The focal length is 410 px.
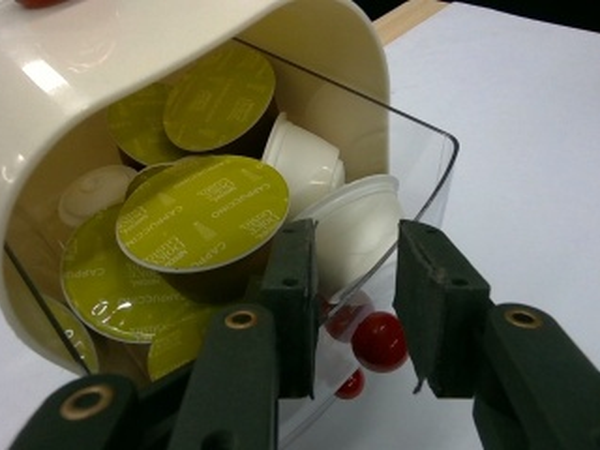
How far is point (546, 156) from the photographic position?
32.7 centimetres

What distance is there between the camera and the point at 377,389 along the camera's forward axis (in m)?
0.237

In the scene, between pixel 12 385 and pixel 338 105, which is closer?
pixel 338 105

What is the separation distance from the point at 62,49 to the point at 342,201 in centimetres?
8.6

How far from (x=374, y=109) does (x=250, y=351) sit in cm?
11.0

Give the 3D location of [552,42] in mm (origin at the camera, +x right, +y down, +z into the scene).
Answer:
(281, -204, 433)

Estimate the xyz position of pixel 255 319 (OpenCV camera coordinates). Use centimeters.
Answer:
(-0.8, 1.6, 7.1)

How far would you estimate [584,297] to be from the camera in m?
0.245

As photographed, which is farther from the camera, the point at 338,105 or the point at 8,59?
the point at 338,105

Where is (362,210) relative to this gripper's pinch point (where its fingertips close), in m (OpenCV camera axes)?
(0.004, -0.011, 0.022)

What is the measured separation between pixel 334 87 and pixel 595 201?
0.816 ft

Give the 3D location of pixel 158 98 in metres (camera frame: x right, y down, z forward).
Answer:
(-0.061, -0.055, 0.180)

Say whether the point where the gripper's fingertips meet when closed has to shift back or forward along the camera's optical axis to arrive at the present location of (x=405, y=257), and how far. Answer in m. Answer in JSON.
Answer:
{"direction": "back", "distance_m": 0.018}

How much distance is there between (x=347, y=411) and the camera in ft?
0.761

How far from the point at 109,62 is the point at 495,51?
46.7 centimetres

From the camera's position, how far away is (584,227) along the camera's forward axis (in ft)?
0.906

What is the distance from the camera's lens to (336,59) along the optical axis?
0.145 metres

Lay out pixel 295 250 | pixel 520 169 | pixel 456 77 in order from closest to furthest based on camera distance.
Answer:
pixel 295 250
pixel 520 169
pixel 456 77

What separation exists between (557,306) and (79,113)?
27.3cm

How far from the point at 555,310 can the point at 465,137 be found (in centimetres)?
17.8

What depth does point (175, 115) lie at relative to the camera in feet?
0.556

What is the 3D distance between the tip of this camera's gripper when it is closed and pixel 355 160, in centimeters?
6.6

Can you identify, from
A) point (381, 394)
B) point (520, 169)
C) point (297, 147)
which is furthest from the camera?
point (520, 169)

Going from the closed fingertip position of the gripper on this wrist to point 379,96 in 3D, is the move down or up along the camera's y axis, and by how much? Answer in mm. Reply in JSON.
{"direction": "up", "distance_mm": 53}

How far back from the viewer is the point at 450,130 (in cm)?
37.2

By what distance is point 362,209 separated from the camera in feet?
0.440

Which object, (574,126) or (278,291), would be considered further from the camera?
(574,126)
